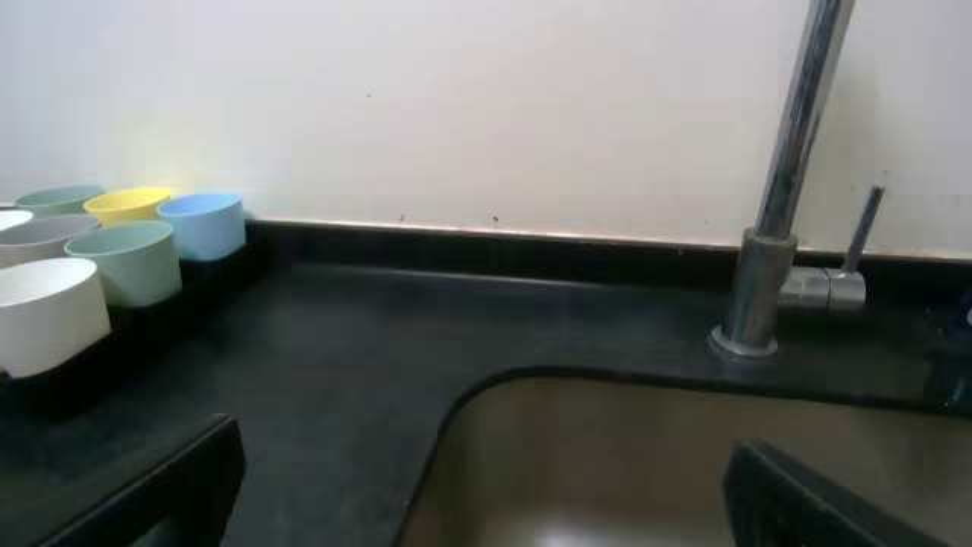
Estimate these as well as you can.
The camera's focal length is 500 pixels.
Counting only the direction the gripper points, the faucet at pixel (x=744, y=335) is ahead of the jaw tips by 0.25 meters.
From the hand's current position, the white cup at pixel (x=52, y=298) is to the left.
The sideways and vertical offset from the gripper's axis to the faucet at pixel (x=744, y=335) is 0.20 meters right and 0.15 meters down.
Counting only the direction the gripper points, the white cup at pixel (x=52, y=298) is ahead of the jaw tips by 0.20 meters.
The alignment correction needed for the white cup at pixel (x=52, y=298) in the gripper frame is 0.28 meters left and 0.09 meters down.
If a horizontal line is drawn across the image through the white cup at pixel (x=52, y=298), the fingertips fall below it.
